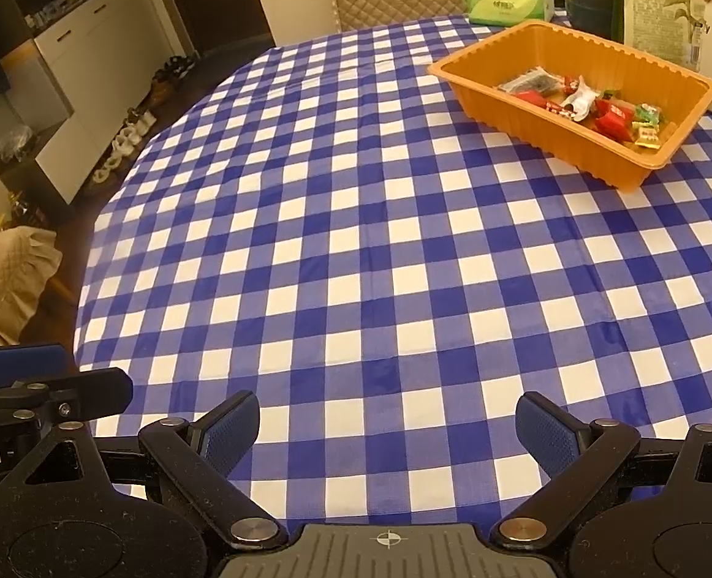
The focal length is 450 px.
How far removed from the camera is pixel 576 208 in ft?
1.230

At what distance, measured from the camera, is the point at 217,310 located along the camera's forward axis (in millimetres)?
403

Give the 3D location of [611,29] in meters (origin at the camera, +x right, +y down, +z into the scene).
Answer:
(0.374, -0.391, 0.528)

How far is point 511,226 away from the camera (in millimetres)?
379

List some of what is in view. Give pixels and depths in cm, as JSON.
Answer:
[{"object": "checked counter", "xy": [390, 262], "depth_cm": 38.7}, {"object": "orange rectangular tray", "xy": [659, 79], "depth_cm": 40.1}]

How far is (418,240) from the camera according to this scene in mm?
396

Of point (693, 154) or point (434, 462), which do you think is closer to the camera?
point (434, 462)

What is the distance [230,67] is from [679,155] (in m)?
2.961

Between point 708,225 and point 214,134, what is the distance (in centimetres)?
61.5

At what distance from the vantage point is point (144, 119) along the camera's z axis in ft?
7.903

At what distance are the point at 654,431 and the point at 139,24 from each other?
10.859 feet

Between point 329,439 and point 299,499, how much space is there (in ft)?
0.156

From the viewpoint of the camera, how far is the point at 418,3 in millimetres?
1124

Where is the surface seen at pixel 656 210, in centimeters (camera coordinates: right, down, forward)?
(27.4, -7.3, 35.2)

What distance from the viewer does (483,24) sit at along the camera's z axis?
660 mm

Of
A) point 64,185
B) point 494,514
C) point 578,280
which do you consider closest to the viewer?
point 494,514

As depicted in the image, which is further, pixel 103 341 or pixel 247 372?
pixel 103 341

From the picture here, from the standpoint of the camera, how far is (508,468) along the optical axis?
26.2cm
